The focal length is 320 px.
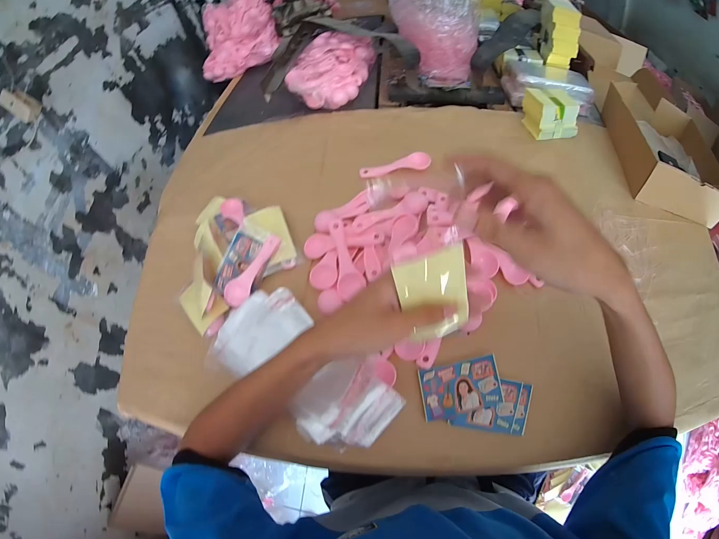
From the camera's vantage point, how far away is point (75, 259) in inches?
26.58

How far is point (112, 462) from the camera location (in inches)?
27.62

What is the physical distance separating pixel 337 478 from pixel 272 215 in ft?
1.676

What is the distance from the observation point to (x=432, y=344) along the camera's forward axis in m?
0.365

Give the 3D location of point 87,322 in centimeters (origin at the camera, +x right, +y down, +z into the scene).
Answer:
(-83.4, 15.8, 71.8)

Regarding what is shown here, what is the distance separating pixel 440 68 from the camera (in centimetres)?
58.6

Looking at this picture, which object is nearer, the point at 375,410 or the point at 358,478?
the point at 375,410

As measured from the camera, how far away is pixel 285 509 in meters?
0.906

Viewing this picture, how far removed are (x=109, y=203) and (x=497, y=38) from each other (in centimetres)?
117.0

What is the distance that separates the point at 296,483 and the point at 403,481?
0.683 m

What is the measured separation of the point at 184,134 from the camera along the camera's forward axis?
1.112m

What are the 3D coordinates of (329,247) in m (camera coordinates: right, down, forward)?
(-0.041, -0.030, 0.440)

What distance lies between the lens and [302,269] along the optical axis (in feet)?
1.450

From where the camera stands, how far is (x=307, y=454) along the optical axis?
0.311m

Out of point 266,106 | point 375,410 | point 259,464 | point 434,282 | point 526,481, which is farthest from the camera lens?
point 259,464

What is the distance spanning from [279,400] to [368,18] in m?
1.157

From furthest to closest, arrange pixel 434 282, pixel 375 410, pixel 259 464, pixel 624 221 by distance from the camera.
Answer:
pixel 259 464 → pixel 624 221 → pixel 375 410 → pixel 434 282

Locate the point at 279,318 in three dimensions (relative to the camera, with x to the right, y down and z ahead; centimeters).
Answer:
(-9.9, 6.0, 38.6)

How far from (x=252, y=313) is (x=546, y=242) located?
341 millimetres

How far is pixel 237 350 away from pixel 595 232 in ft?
1.299

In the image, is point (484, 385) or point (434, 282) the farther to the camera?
point (484, 385)

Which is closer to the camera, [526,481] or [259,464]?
[526,481]

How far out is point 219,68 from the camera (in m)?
0.737
